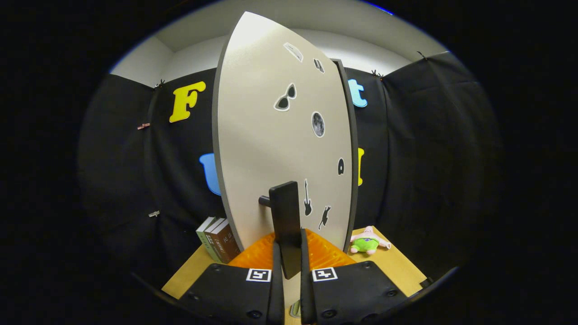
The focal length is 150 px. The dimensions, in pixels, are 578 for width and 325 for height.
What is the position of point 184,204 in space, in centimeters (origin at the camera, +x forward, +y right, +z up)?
(64.5, -60.9, -23.4)

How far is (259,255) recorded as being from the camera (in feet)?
0.317

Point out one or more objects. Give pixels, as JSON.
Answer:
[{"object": "desk", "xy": [397, 266]}, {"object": "cabinet door", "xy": [271, 135]}, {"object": "plush toy", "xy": [368, 242]}]

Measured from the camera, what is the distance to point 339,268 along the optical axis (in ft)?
0.224

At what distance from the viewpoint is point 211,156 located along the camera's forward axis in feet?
2.138

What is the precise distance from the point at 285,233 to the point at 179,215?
868 millimetres

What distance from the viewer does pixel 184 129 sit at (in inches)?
24.11

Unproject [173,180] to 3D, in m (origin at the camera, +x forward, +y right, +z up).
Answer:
(0.616, -0.653, -0.075)

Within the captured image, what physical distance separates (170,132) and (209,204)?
51.2 centimetres

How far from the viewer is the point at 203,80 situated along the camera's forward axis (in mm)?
585

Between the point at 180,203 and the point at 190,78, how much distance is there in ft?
2.805

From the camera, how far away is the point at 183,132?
61.4 centimetres

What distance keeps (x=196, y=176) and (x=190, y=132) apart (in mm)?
269

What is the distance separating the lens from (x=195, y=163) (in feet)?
2.132

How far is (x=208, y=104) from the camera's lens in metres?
0.621
